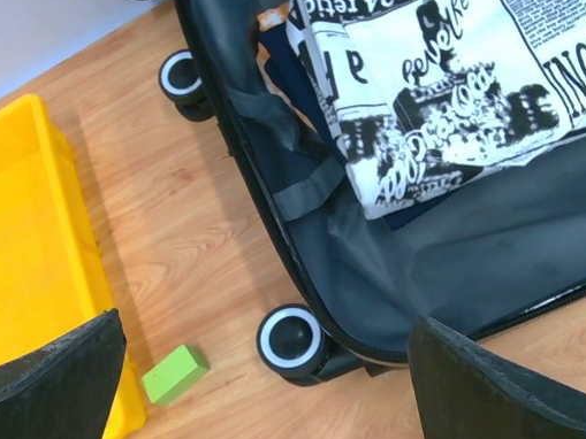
> Test item: indicate whether the black wheel at (x=290, y=341) is located left or right of the gripper.
right
> How long is a straight line from the fingertips to the small green block at (x=177, y=371) (cm)? Round it.
about 27 cm
> Left or right: where is the luggage at (x=557, y=226) relative to the jaws?
right
